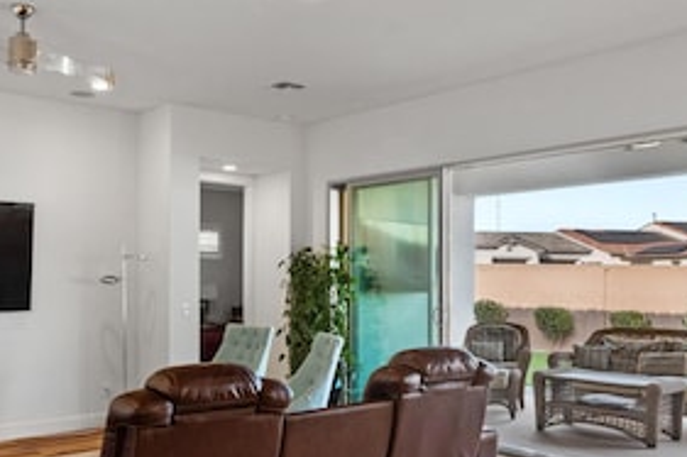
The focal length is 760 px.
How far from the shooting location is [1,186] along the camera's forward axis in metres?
6.09

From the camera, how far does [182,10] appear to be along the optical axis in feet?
14.7

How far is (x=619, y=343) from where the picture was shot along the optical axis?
8.13 metres

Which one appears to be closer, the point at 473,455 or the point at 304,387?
the point at 473,455

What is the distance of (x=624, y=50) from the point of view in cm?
521

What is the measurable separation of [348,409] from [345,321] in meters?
4.09

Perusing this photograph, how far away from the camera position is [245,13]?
4557mm

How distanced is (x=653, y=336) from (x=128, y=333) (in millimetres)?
5355

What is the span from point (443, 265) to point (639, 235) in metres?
4.20

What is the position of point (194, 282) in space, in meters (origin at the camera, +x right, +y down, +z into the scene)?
(-1.33, 0.49, 6.60)

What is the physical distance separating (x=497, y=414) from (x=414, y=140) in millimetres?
3106

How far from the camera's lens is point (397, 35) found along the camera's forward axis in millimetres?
4980

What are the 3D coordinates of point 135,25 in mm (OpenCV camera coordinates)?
(-1273, -1208, 4694)

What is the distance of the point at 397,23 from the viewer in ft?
15.6

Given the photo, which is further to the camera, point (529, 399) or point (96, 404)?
point (529, 399)

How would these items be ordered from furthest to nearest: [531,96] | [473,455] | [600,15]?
[531,96], [600,15], [473,455]

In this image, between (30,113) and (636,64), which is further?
(30,113)

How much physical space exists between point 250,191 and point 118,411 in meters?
5.74

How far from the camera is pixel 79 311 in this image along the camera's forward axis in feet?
21.1

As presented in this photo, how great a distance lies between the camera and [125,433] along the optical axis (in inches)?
88.7

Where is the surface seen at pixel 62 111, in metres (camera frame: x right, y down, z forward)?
(-2.43, -0.99, 6.51)

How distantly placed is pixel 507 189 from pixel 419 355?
18.6ft

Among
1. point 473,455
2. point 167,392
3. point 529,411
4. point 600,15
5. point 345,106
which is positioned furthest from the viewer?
point 529,411
